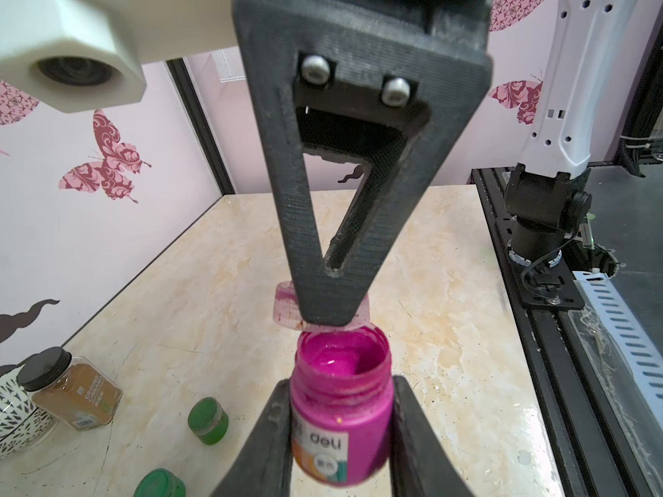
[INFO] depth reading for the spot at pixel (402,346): 14.5 inches.
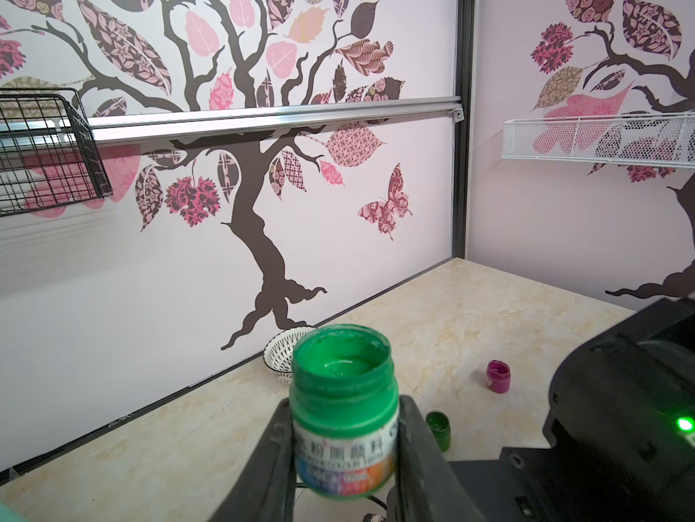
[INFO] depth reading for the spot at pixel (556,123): 26.2 inches.
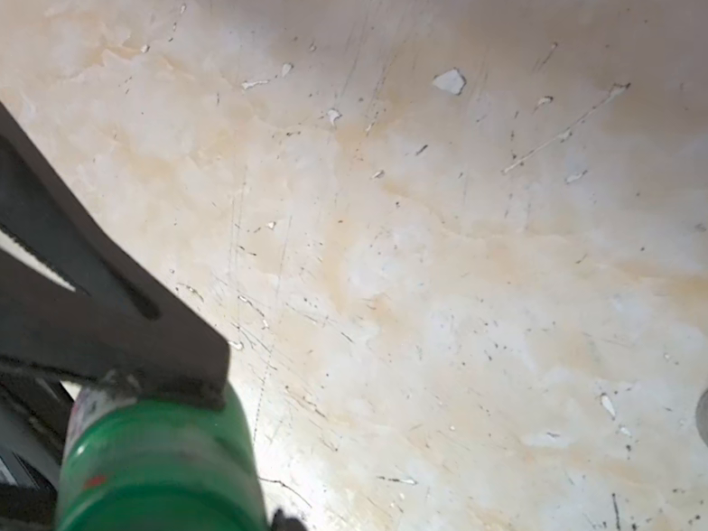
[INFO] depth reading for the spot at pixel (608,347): 12.1 inches.
